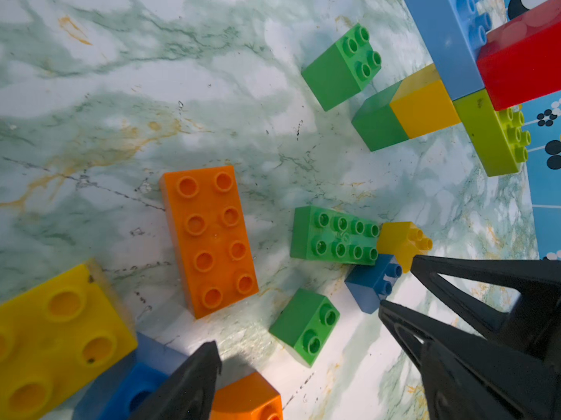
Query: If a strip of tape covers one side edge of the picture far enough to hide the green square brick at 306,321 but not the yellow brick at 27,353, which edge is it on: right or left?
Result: right
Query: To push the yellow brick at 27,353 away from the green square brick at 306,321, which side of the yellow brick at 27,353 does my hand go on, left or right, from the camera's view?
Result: right
